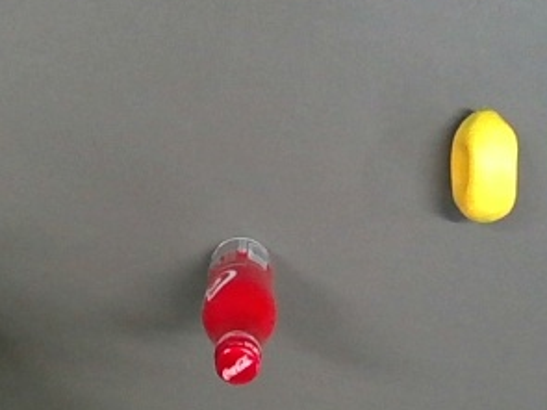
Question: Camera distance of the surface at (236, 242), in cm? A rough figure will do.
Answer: Its depth is about 59 cm.

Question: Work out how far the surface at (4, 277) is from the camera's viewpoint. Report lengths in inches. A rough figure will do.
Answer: Roughly 23 in.

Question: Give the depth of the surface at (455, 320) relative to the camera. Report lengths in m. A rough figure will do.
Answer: 0.62 m.

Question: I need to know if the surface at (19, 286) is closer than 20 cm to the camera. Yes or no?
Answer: no

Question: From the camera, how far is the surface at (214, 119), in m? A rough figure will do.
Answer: It's roughly 0.57 m from the lens.

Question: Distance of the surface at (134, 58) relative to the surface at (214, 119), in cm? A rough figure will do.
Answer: approx 8 cm

